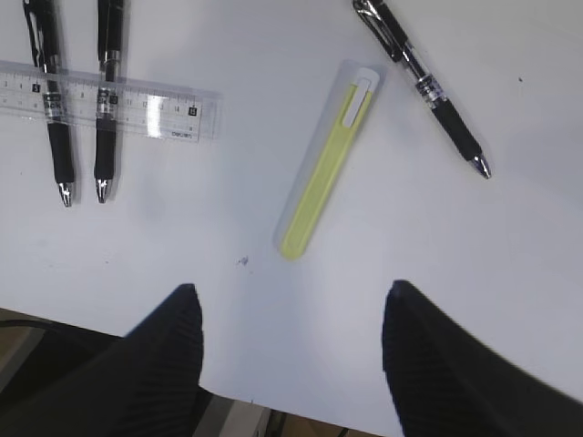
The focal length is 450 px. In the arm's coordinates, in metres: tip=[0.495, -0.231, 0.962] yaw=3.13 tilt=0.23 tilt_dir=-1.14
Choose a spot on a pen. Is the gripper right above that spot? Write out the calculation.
Pen: pixel (385, 27)
Where the gripper would land: (310, 185)
Offset right in the picture ≈ 0.043 m
Offset up in the picture ≈ 0.094 m
Picture right, in the arm's axes = (cos(yaw), sin(yaw)) = (cos(3.13), sin(3.13)) = (-1.000, 0.012)
Picture up, in the arm's axes = (-sin(yaw), cos(yaw)) = (-0.012, -1.000)
Move = offset right · picture right + offset up · picture up = 0.043 · (-1.000, 0.012) + 0.094 · (-0.012, -1.000) = (-0.044, -0.093) m
New position = tip + move = (0.495, -0.231) + (-0.044, -0.093) = (0.451, -0.324) m
Length of the move = √((-0.044)² + (-0.093)²) = 0.103 m
Lined up (within 0.02 m)? 0.103 ≥ 0.02, so no
